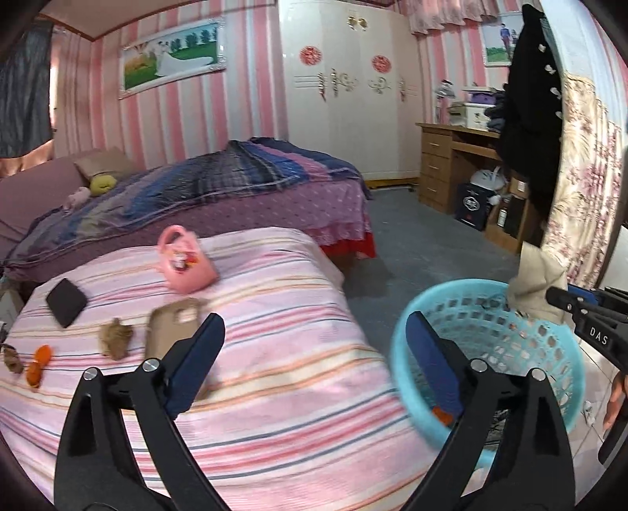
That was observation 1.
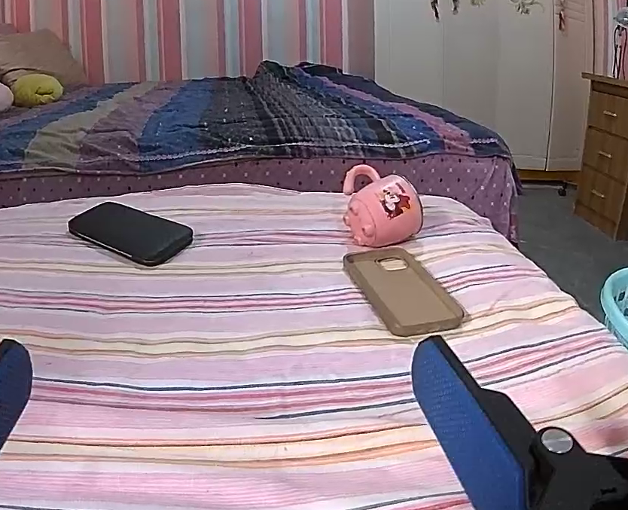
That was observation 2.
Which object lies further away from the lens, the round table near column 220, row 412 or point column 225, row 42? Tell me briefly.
The more distant is point column 225, row 42.
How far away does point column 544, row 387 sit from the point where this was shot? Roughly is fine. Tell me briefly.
About 0.3 m from the camera.
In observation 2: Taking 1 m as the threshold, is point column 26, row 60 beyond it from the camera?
yes
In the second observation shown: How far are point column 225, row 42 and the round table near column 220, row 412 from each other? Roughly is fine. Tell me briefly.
Approximately 2.8 m.
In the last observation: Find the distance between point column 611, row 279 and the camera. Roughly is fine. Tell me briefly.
Its depth is about 0.5 m.
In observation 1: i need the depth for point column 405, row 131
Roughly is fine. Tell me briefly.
That's 2.3 m.
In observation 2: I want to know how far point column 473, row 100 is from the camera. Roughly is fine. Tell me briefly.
Roughly 2.5 m.
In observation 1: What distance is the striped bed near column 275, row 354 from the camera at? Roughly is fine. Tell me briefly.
The depth is 0.2 m.
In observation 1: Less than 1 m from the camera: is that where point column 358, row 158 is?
no
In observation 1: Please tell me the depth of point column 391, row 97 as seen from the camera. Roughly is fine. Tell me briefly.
That's 2.1 m.
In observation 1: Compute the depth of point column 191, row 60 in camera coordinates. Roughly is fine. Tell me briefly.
I'd say 1.8 m.
